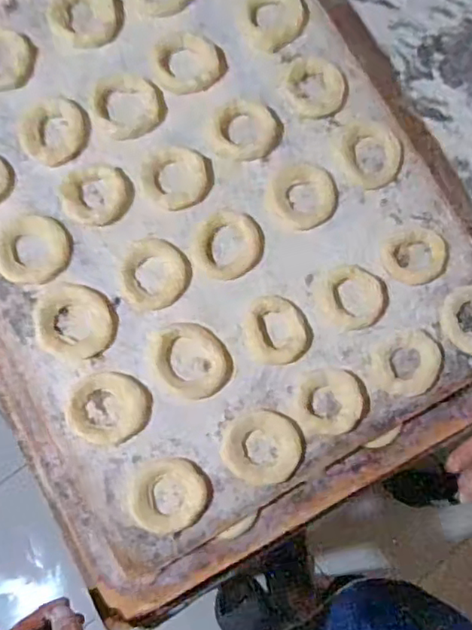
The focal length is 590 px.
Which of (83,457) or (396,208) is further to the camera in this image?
(396,208)

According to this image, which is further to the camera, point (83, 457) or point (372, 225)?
point (372, 225)

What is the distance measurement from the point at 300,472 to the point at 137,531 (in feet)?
0.483

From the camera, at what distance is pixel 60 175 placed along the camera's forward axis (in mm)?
548

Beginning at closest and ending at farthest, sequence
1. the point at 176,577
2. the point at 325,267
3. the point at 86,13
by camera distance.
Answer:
the point at 176,577
the point at 325,267
the point at 86,13

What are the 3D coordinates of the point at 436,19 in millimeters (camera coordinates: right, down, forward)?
(251, -365, 802)

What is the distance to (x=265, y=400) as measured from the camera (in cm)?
51.0

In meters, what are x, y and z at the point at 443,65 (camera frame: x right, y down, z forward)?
(0.252, -0.299, 0.771)

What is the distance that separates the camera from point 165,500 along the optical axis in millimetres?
479

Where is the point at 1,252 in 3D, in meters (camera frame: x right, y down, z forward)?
(-0.210, -0.053, 0.526)

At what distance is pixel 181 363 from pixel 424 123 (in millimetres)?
428

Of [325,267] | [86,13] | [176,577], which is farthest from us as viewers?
[86,13]

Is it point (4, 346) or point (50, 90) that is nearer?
point (4, 346)

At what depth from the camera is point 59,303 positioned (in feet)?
1.692

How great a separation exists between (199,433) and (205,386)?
41 mm

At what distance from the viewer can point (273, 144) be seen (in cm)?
57.5

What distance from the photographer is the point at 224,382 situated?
0.511 metres

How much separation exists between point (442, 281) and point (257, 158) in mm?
204

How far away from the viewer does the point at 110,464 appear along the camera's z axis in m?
0.485

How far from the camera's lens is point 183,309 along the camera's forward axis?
525 millimetres

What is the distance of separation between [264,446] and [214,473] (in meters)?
0.049

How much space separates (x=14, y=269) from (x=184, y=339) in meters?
0.164

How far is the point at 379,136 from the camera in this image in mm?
575
